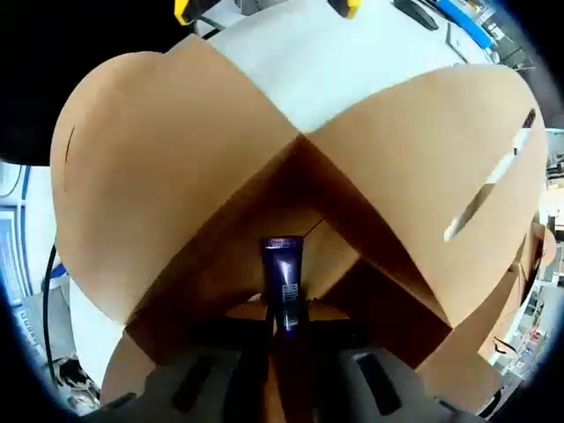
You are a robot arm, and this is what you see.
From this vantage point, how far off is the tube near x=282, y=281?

10.8 centimeters.

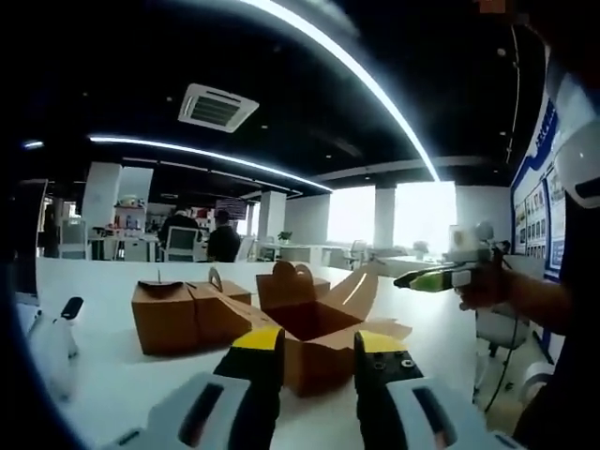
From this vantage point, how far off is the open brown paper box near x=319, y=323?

29.0 centimeters.

